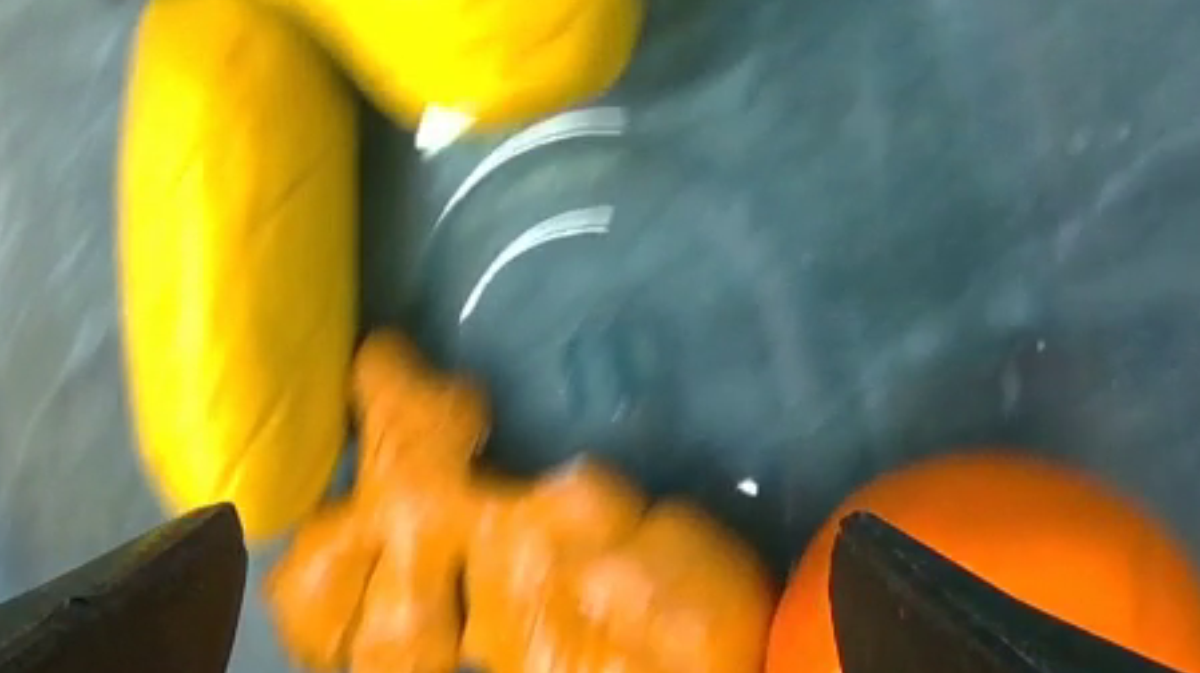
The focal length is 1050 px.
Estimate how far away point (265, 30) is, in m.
0.204
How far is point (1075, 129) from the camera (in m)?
0.200
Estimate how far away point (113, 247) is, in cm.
26.9
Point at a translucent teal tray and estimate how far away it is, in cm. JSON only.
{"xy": [992, 142], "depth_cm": 20.4}
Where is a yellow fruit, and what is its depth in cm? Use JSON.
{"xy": [239, 116], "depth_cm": 20.3}
